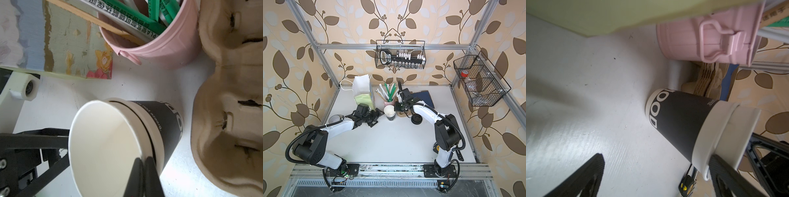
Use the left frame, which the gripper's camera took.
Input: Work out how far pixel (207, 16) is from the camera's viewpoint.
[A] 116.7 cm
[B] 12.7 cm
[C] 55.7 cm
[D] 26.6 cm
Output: B
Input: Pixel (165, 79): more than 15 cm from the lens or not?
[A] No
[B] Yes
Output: B
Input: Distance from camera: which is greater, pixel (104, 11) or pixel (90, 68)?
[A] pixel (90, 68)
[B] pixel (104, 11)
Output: A
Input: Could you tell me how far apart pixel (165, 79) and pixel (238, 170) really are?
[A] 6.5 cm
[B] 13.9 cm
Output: B
